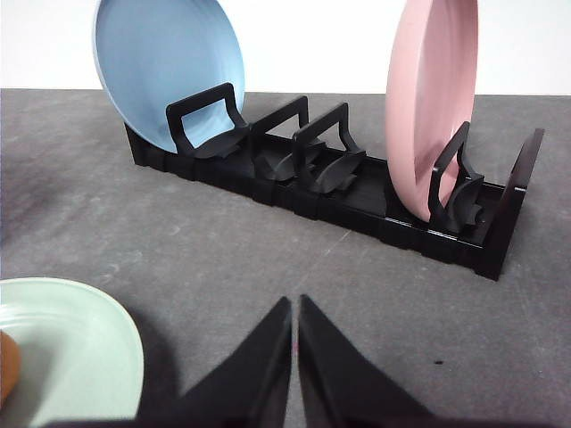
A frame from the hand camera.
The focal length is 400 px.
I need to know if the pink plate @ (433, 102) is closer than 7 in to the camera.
no

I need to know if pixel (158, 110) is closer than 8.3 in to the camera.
no

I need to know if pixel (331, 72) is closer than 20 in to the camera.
no

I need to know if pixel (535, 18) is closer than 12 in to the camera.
no

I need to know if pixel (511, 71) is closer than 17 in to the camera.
no

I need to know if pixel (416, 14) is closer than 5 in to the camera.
no

